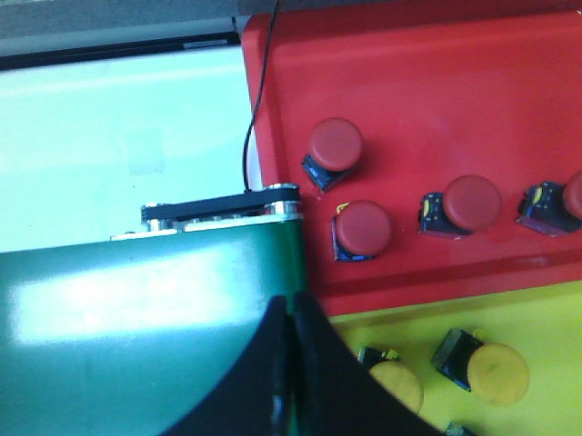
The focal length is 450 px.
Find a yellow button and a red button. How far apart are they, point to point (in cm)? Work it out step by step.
Yellow button: pixel (497, 372), depth ≈ 28.0 cm
Red button: pixel (471, 199), depth ≈ 29.7 cm
Difference in the image plane ≈ 10.8 cm
Depth difference = 29.7 - 28.0 = 1.7 cm
Total distance = sqrt(difference in the image plane^2 + depth difference^2) = sqrt(10.8^2 + 1.7^2) = 10.9 cm
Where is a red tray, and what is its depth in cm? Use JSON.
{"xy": [451, 99], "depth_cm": 39.1}
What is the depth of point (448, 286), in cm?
33.5
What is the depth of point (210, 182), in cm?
37.8
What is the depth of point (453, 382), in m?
0.351
